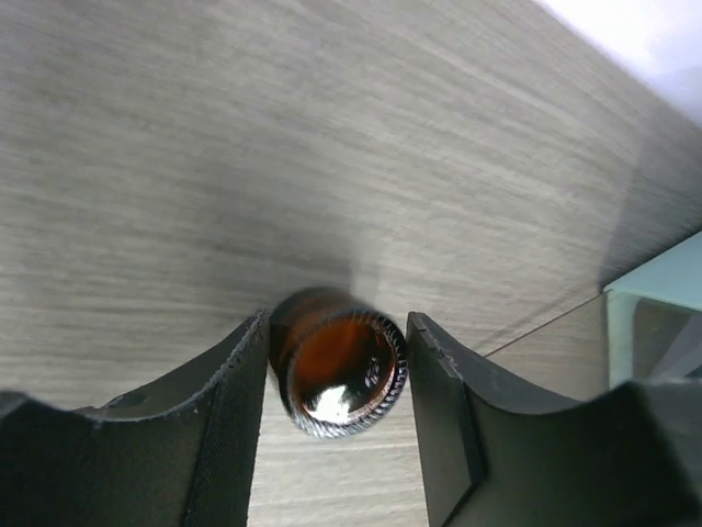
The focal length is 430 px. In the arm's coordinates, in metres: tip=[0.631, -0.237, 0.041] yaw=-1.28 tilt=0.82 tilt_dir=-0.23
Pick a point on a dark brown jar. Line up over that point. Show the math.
Dark brown jar: pixel (337, 350)
Going straight down, the gripper lands at: (342, 318)
Gap right in the image ≈ -0.006 m
Gap up in the image ≈ -0.007 m
Image right, in the arm's axes = (cos(yaw), sin(yaw)) = (cos(-1.28), sin(-1.28)) = (0.287, -0.958)
Image up, in the arm's axes = (-sin(yaw), cos(yaw)) = (0.958, 0.287)
Move = gap right × image right + gap up × image up = -0.006 × (0.287, -0.958) + (-0.007) × (0.958, 0.287) = (-0.008, 0.004) m
Goal = tip + move = (0.631, -0.237) + (-0.008, 0.004) = (0.623, -0.233) m
Length of the move = √((-0.008)² + 0.004²) = 0.009 m
Lined up already (within 0.02 m)? 0.009 < 0.02, so yes
